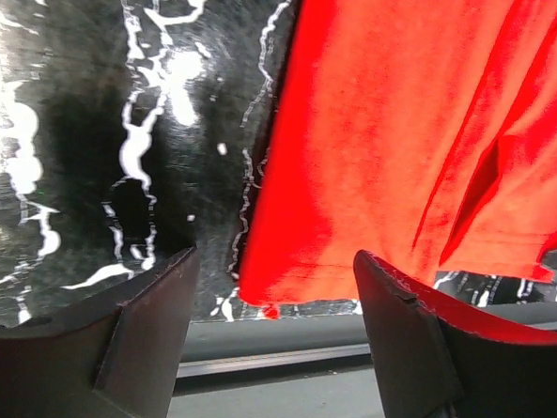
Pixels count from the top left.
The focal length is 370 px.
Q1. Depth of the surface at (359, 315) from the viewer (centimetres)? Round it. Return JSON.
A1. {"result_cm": 21}

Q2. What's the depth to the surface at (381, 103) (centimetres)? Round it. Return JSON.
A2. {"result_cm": 15}

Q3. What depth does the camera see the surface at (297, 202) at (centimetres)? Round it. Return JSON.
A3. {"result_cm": 15}

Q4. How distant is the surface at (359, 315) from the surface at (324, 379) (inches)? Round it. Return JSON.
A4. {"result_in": 2}

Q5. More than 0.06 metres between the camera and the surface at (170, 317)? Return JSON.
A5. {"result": true}

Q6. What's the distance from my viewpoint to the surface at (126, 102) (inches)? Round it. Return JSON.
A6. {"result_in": 5}

